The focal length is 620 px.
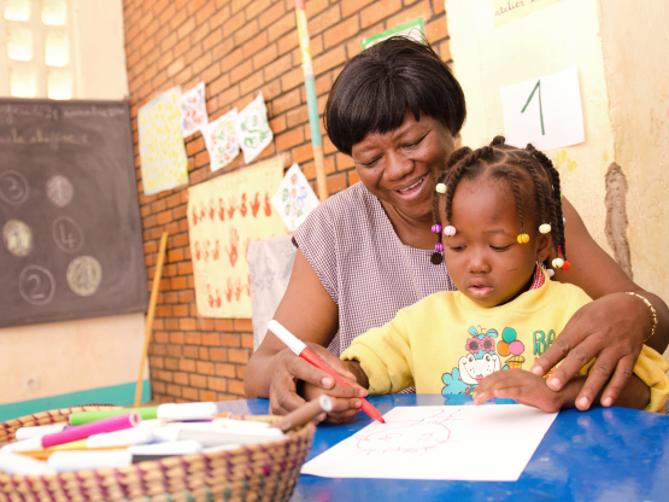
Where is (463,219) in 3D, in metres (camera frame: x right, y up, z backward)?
(0.25, 0.06, -1.22)

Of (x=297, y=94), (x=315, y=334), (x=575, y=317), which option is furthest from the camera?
(x=297, y=94)

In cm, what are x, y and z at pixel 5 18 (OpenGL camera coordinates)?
(-242, 171, -463)

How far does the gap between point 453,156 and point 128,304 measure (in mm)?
3884

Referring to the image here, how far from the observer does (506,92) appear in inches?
80.3

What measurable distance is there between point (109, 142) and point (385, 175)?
12.6ft

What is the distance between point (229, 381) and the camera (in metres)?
3.95

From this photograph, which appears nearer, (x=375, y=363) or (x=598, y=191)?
(x=375, y=363)

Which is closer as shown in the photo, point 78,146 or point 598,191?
point 598,191

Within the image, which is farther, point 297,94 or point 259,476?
point 297,94

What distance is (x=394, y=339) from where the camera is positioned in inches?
47.6

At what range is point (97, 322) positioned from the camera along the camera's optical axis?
4.79 meters

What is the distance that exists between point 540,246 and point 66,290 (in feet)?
13.3

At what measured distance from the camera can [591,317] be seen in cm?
95

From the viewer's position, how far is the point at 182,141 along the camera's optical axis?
425cm

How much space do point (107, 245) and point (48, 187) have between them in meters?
0.58

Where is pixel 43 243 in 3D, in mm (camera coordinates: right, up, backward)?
(-2075, 56, -4496)

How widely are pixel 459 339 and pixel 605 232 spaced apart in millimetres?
916

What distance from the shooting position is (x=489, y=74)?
210 centimetres

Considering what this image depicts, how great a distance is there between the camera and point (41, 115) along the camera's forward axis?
14.9ft

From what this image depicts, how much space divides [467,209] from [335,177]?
5.82 ft

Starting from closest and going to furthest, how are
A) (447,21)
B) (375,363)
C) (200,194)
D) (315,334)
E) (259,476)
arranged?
(259,476)
(375,363)
(315,334)
(447,21)
(200,194)

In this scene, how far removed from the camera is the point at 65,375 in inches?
185
